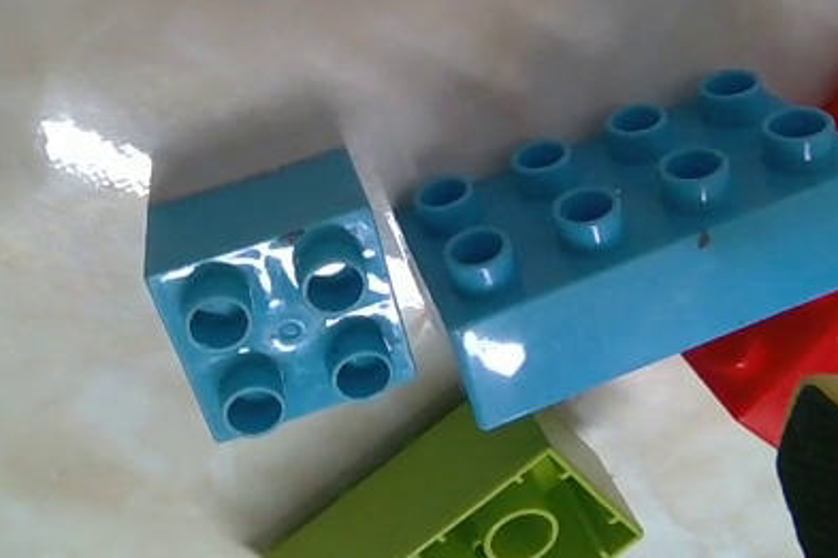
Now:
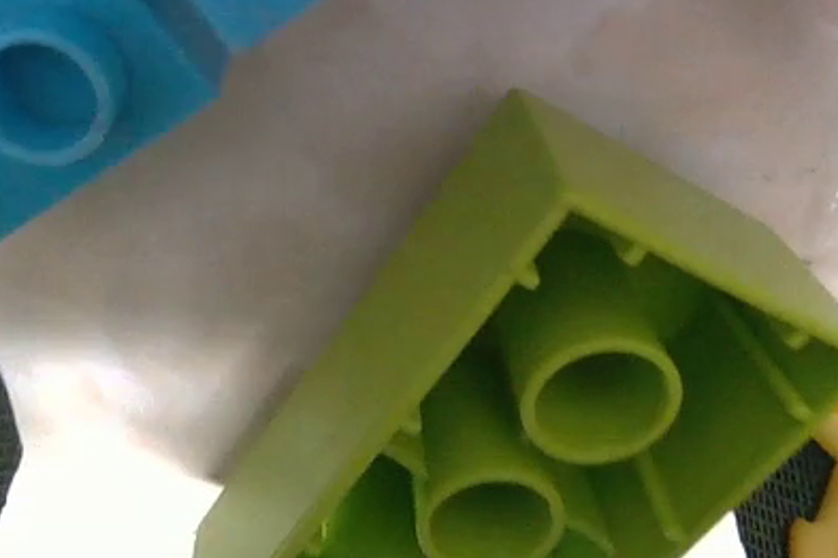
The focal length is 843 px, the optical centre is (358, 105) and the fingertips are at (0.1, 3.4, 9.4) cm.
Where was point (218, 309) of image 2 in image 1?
[306, 445]
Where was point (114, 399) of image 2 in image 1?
[217, 488]
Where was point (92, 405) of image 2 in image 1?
[205, 491]
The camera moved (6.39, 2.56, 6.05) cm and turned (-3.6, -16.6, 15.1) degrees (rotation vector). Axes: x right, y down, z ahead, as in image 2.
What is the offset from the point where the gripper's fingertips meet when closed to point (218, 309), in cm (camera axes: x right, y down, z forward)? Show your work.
Same point in image 1: (306, 445)
Lens distortion: small
With the camera's turn undone = (306, 445) rotated by (3.6, 16.6, -15.1) degrees = (636, 366)
Shift in x = 636 - 218 = 418 px
Pixels from centre = 636 - 358 = 278 px
Depth = (focal length · move right - pixels from centre · move ahead) / shift = (843 · 6.39 - 278 · 6.05) / 418 = (5386.77 - 1681.9) / 418 = 3704.87 / 418 = 8.9 cm
Right of the camera = (x - centre x) · depth / focal length = (218 - 358) · 8.9 / 843 = -1.5 cm
Down from the camera = (y - centre y) · depth / focal length = (309 - 105) · 8.9 / 843 = 2.2 cm
Offset = (right, down, depth) - fingertips = (-1.5, 2.2, 8.9) - (0.1, 3.4, 9.4) = (-1.6, -1.2, -0.5) cm
Is that point where the fingertips would close? maybe
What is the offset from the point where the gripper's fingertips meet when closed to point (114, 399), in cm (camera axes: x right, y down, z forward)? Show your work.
Same point in image 1: (217, 488)
Lens distortion: small
With the camera's turn undone = (217, 488) rotated by (3.6, 16.6, -15.1) degrees = (557, 421)
Shift in x = 557 - 114 = 443 px
Pixels from centre = 557 - 358 = 199 px
Depth = (focal length · move right - pixels from centre · move ahead) / shift = (843 · 6.39 - 199 · 6.05) / 443 = (5386.77 - 1203.95) / 443 = 4182.82 / 443 = 9.4 cm
Right of the camera = (x - centre x) · depth / focal length = (114 - 358) · 9.4 / 843 = -2.7 cm
Down from the camera = (y - centre y) · depth / focal length = (399 - 105) · 9.4 / 843 = 3.3 cm
Offset = (right, down, depth) - fingertips = (-2.7, 3.3, 9.4) - (0.1, 3.4, 9.4) = (-2.8, -0.1, 0.0) cm
Is that point where the fingertips would close? maybe
